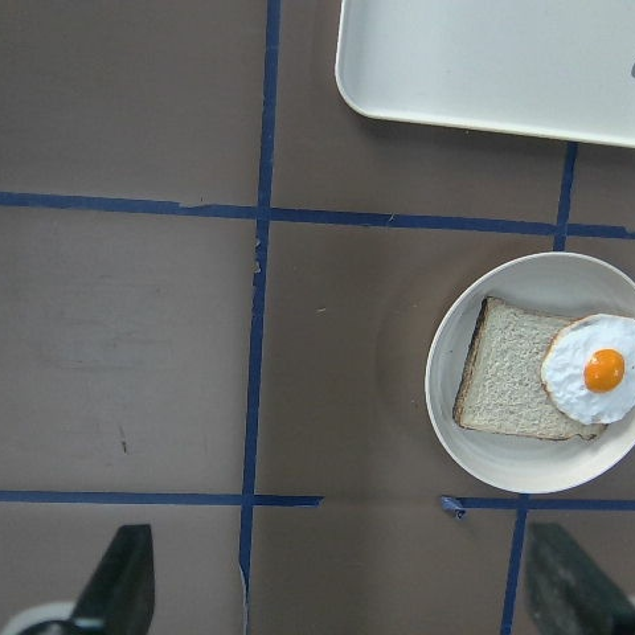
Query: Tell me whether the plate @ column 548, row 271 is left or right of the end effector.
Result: right
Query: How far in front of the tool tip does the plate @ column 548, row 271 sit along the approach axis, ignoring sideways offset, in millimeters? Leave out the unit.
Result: 335
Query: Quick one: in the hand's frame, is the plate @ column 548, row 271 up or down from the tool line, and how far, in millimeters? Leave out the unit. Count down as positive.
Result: -58
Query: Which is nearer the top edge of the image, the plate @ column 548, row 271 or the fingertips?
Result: the plate @ column 548, row 271
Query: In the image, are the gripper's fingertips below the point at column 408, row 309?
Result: yes
